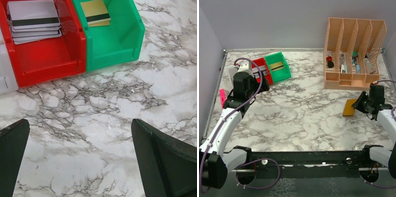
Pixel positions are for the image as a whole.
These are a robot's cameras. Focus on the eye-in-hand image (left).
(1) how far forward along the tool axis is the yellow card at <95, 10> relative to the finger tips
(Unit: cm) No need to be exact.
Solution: 33 cm
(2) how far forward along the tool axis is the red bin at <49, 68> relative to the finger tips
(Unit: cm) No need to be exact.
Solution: 15 cm
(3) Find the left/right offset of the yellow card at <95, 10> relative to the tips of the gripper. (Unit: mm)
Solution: right: 24 mm
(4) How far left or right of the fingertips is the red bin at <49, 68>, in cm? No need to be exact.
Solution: left: 6 cm
